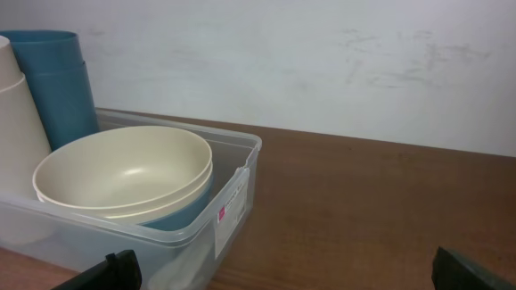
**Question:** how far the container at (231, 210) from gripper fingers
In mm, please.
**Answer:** 194 millimetres

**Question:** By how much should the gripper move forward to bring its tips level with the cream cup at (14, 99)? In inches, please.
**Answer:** 7.2 inches

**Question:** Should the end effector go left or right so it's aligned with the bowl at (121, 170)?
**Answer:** left

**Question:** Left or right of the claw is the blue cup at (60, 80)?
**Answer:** left

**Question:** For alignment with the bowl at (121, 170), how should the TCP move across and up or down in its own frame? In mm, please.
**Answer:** left: 207 millimetres / down: 98 millimetres

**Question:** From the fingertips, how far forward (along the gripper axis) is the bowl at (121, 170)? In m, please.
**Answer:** 0.262 metres

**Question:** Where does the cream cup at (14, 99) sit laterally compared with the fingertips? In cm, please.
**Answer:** left: 23.9 centimetres

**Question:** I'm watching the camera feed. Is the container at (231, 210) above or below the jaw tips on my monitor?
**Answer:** above

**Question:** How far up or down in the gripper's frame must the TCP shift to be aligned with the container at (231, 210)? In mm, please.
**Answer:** down: 91 millimetres

